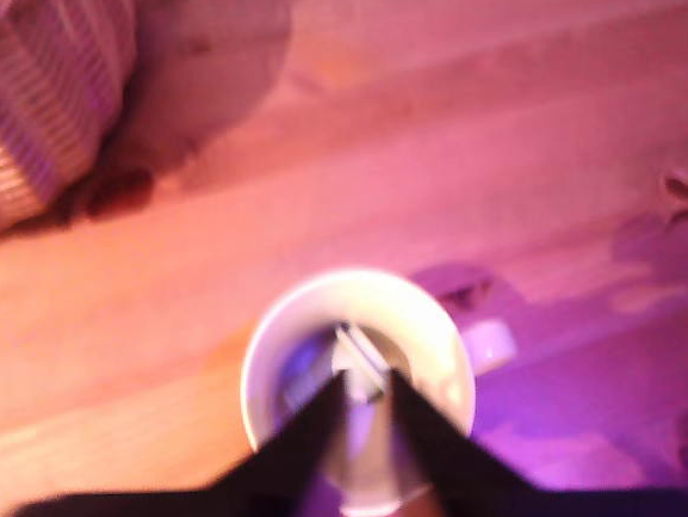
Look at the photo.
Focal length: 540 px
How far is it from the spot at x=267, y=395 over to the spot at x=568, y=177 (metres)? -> In the real scene, the spot at x=267, y=395 and the spot at x=568, y=177 are separated by 0.215 m, point to point.
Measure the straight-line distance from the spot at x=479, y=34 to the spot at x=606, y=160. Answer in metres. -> From the spot at x=479, y=34 to the spot at x=606, y=160 it is 0.113 m.
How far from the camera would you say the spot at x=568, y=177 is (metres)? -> The estimated depth of the spot at x=568, y=177 from the camera is 0.315 m.
